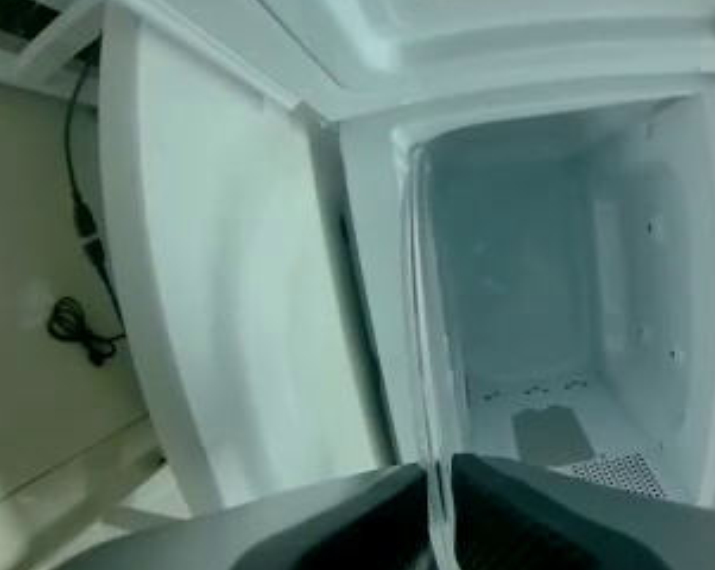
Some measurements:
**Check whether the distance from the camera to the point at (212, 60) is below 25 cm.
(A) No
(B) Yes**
(B)

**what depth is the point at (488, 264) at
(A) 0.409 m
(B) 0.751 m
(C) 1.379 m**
(A)

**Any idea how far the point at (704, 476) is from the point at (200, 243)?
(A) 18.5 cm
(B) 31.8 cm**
(B)

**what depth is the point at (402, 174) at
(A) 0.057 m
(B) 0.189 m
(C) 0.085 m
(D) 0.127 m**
(B)

